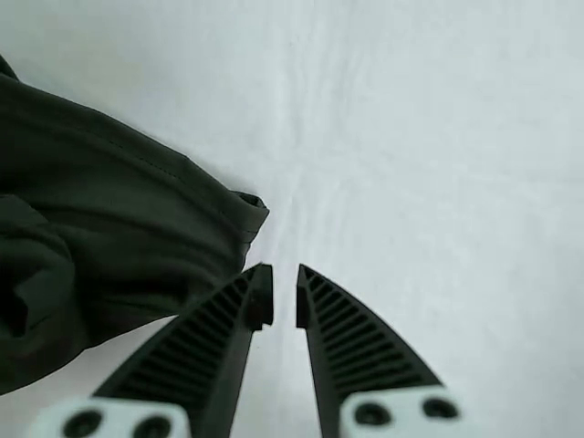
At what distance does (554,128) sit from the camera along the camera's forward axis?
0.194 meters

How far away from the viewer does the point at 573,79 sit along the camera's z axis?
7.36 inches

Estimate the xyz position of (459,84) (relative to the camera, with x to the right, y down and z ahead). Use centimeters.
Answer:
(7.6, -6.1, 18.8)

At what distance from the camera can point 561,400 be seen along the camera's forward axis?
24.8cm

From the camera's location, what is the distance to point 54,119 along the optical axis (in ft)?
0.592

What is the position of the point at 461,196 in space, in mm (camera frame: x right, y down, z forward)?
(84, -11, 206)

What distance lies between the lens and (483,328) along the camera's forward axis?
23.1cm

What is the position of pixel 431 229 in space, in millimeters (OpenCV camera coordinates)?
(72, 5, 212)

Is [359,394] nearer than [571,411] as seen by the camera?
Yes

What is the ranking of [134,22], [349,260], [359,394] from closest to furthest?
[359,394], [134,22], [349,260]

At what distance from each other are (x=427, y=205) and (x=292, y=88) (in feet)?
0.289

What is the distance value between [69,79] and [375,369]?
7.23 inches

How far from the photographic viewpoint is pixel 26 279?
0.183 meters

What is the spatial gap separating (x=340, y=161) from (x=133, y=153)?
0.098 metres

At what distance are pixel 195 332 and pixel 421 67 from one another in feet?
0.497

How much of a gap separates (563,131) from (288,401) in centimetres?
20.6

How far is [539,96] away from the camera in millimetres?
190

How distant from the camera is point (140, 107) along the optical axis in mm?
193

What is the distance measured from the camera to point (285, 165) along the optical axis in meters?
0.201

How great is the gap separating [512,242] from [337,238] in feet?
0.296

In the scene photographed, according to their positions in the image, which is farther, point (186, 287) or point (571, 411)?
point (571, 411)

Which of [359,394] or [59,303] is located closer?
[359,394]

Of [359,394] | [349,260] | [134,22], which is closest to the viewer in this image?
[359,394]
